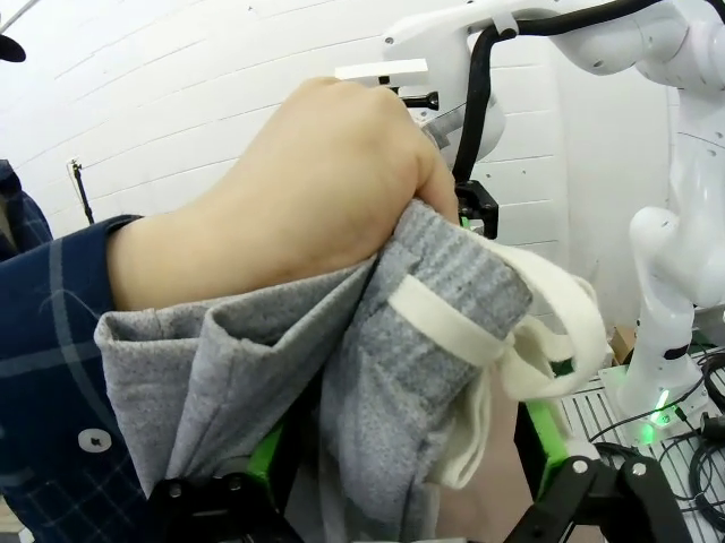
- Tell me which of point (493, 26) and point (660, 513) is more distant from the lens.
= point (493, 26)
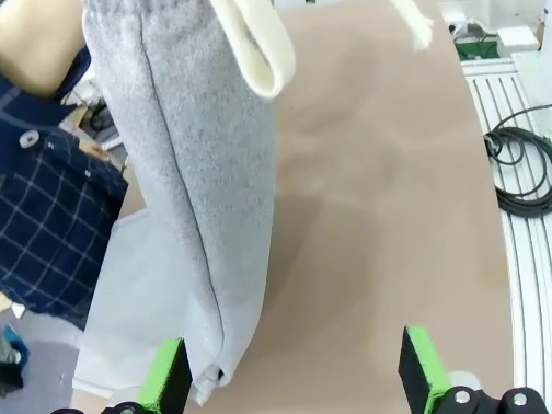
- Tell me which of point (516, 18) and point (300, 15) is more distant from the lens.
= point (516, 18)
